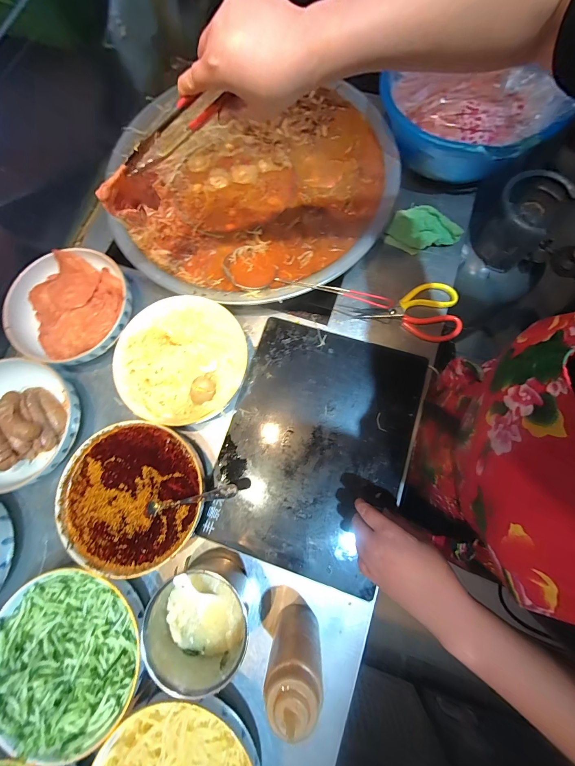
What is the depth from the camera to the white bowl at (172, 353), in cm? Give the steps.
Opposite edges: (112, 359), (248, 359)
Actual span across the view ≈ 24.1 cm
Apparent span = 248 - 112 = 136 px
Focal length ≈ 310 px
Distance = focal length · actual span / apparent span = 310 · 24.1 / 136 = 54.9 cm
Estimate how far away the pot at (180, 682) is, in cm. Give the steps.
Opposite edges: (200, 553), (199, 699)
Actual span across the view ≈ 21.1 cm
Apparent span = √((200 - 199)² + (699 - 553)²) = 146 px
Distance = focal length · actual span / apparent span = 310 · 21.1 / 146 = 44.8 cm
